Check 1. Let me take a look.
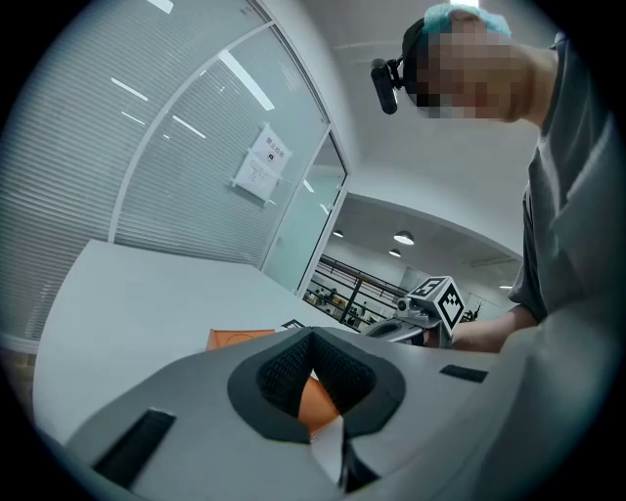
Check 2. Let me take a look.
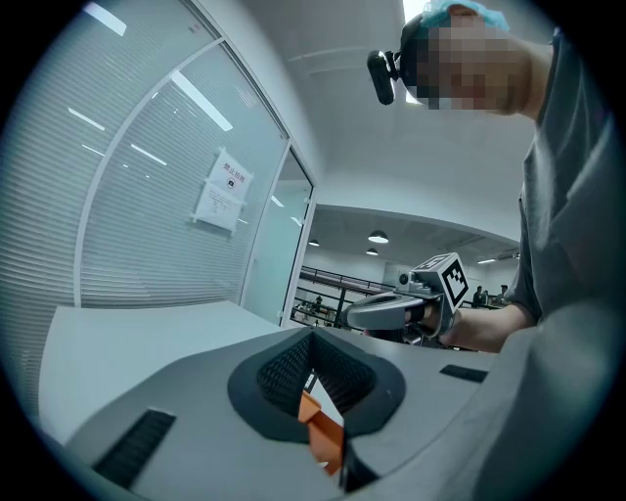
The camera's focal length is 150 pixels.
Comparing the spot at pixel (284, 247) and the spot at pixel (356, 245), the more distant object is the spot at pixel (356, 245).
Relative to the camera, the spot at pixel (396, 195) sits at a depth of one hundred ninety-four centimetres.
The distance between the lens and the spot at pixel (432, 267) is eighteen centimetres.
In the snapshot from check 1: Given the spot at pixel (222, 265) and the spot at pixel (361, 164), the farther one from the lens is the spot at pixel (361, 164).
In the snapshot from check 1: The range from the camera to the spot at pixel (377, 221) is five hundred eight centimetres.
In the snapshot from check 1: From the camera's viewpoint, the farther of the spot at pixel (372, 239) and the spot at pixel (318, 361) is the spot at pixel (372, 239).
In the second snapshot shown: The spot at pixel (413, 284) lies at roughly twenty centimetres from the camera.
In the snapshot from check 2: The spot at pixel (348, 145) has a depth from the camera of two hundred thirty-six centimetres.
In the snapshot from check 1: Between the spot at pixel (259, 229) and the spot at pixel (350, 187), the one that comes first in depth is the spot at pixel (259, 229).
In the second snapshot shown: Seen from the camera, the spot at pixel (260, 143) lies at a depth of one hundred one centimetres.
